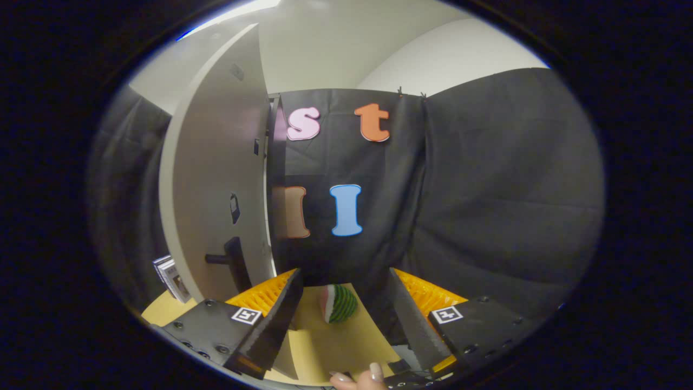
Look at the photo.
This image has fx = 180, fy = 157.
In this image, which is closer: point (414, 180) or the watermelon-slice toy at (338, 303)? The watermelon-slice toy at (338, 303) is closer to the camera.
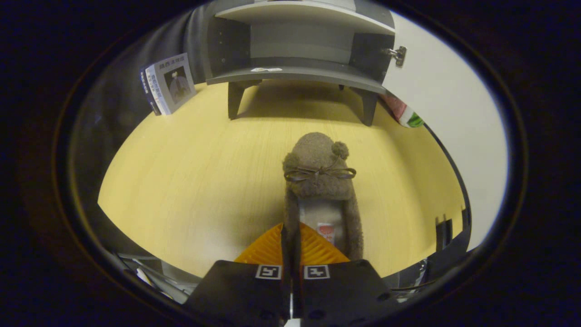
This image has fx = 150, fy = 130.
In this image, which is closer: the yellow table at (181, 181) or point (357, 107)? The yellow table at (181, 181) is closer to the camera.
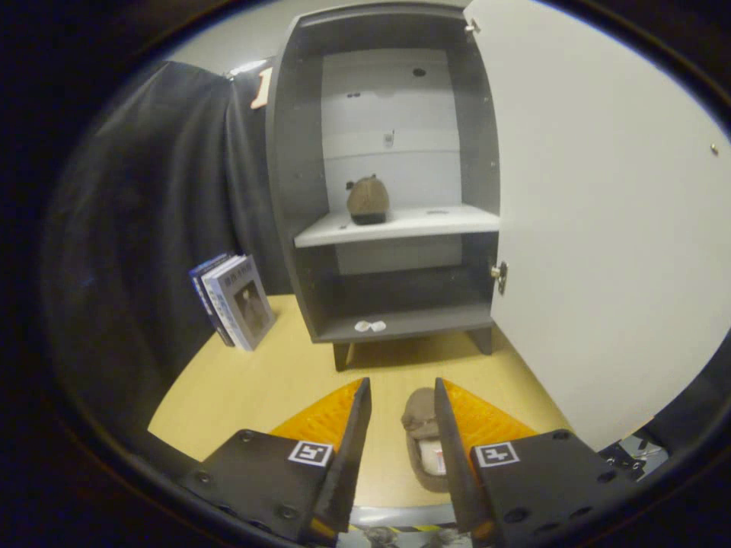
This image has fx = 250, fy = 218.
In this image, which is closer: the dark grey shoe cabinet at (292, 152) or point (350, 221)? The dark grey shoe cabinet at (292, 152) is closer to the camera.
